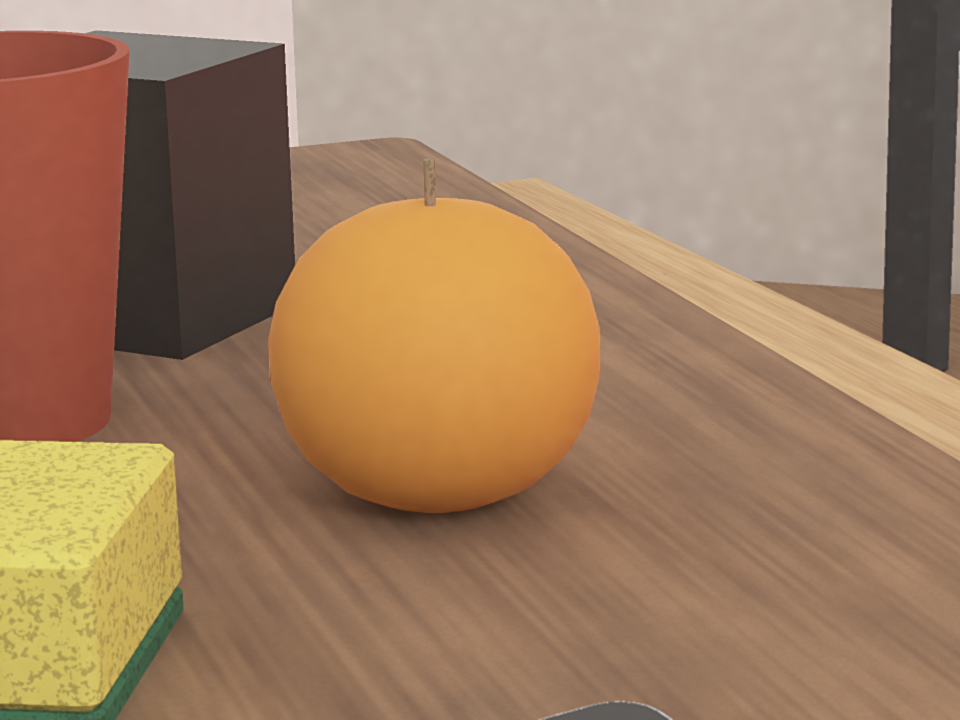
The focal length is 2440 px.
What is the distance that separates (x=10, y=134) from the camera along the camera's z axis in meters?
0.56

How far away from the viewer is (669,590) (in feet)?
1.64

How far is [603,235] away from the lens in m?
0.78

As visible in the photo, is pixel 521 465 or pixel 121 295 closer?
pixel 521 465

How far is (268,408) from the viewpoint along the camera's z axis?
618 mm

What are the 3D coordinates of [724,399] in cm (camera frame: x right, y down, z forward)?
(6.2, 1.0, 61.6)

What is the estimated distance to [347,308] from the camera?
1.684 feet

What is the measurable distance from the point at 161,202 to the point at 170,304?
28 millimetres

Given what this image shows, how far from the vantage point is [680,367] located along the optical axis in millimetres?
643

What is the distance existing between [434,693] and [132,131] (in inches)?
9.54

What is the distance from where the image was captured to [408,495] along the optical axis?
0.52m

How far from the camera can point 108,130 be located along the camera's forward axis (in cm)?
57.7

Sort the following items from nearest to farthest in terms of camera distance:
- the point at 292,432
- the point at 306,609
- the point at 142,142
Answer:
the point at 306,609
the point at 292,432
the point at 142,142

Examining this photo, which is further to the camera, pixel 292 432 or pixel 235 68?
pixel 235 68

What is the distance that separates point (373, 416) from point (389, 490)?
0.067ft

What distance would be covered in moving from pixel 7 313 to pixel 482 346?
13.0cm

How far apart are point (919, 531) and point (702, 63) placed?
270.6 cm

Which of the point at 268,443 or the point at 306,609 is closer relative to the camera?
the point at 306,609

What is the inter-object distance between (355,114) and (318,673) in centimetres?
293.9

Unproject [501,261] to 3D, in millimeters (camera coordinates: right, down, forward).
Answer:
(5, -21, 517)

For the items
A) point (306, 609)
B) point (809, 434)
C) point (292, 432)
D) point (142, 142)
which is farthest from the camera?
point (142, 142)

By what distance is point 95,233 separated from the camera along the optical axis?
0.58m

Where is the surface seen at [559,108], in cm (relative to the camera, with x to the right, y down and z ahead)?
(10.7, -33.7, 327.4)
